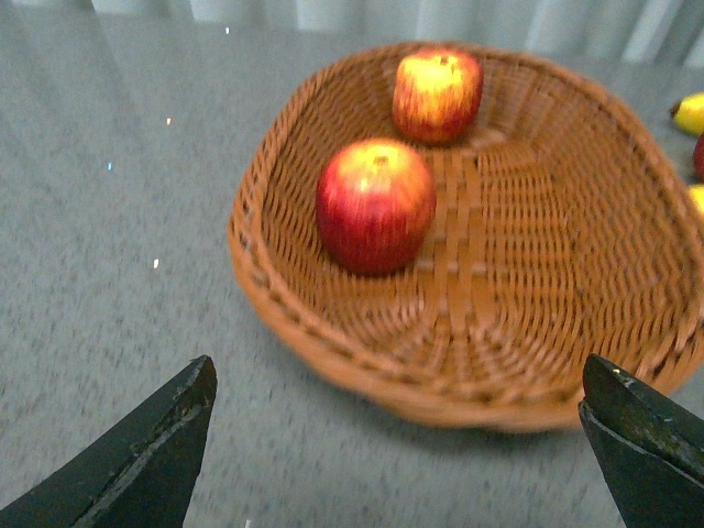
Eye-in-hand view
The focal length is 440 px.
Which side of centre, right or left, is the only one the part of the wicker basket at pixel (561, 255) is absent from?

left

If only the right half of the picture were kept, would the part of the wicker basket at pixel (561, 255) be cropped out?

no

